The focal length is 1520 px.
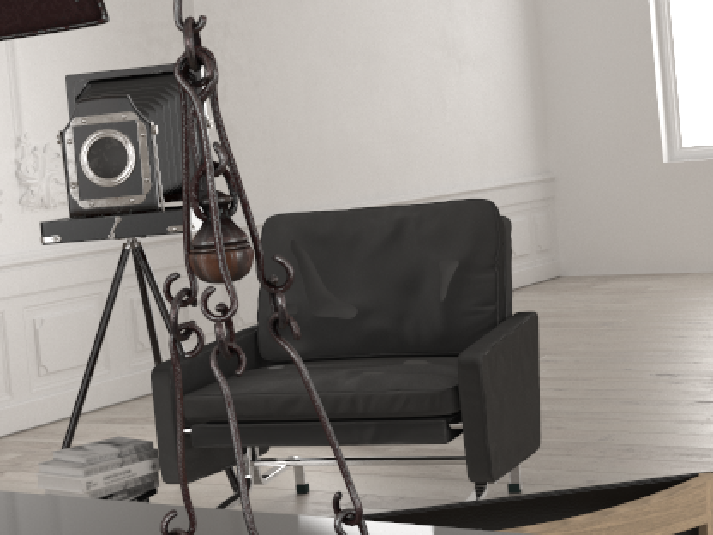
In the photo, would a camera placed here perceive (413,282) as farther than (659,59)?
No

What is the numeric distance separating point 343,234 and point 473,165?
605cm

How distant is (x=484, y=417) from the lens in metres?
4.12

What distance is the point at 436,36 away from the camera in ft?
34.6

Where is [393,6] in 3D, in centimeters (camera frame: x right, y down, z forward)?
(24, -173, 1006)

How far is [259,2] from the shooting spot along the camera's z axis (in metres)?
8.72

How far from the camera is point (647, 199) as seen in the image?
38.5 feet

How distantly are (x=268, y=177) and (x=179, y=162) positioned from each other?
11.5 ft

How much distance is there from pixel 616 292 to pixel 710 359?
3215mm

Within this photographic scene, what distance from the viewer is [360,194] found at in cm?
961

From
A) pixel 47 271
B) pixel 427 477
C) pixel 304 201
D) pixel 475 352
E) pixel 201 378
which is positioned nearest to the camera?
pixel 475 352

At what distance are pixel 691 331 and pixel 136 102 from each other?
14.1 feet

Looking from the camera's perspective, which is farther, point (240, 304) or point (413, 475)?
point (240, 304)

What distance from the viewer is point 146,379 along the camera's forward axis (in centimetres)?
768

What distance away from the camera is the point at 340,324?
493 cm

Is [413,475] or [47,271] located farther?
[47,271]

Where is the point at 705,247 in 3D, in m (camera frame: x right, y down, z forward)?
(2.54, -0.16, 11.57)

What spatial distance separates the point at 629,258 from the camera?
467 inches

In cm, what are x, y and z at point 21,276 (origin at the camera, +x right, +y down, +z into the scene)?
(-155, 5, 690)

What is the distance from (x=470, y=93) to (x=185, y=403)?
273 inches

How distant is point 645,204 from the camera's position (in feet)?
38.5

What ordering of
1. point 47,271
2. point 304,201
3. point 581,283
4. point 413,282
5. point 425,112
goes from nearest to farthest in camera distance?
point 413,282 → point 47,271 → point 304,201 → point 425,112 → point 581,283

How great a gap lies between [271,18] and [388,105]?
1393 millimetres
